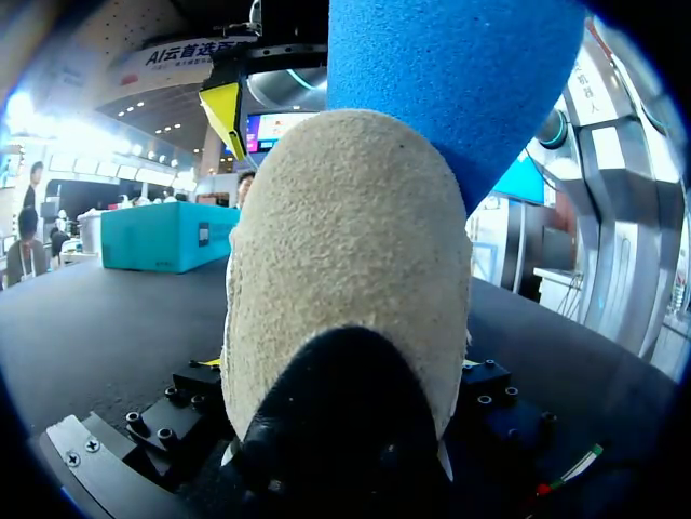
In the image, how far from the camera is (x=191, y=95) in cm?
456.0

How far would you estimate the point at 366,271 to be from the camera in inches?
1.78

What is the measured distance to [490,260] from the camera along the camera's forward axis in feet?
7.407

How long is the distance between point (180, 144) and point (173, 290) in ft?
26.902

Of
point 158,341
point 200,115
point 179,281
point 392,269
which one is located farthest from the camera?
point 200,115

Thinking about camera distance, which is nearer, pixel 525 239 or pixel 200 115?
pixel 525 239

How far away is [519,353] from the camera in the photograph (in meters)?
0.154

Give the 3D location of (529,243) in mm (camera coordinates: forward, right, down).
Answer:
(1506, 1622, -182)

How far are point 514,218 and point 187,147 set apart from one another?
27.454ft

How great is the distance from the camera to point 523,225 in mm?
1461

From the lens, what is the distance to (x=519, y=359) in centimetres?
14.5

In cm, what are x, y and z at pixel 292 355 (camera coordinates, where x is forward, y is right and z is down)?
(4.3, -1.0, 1.8)

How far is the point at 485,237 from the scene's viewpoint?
2.991 m

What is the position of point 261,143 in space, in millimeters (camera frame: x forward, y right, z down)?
(7044, -2958, -4376)

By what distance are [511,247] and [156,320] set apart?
2231 mm

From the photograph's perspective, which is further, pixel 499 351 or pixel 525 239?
pixel 525 239

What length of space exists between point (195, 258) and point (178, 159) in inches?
308.28

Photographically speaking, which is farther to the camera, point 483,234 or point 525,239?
point 483,234

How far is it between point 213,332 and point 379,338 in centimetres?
19.4

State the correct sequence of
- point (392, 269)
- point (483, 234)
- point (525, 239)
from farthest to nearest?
point (483, 234) → point (525, 239) → point (392, 269)

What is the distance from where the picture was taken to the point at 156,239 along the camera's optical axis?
1.118 ft

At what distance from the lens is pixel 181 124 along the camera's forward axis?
5071 millimetres

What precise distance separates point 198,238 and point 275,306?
1.606 feet
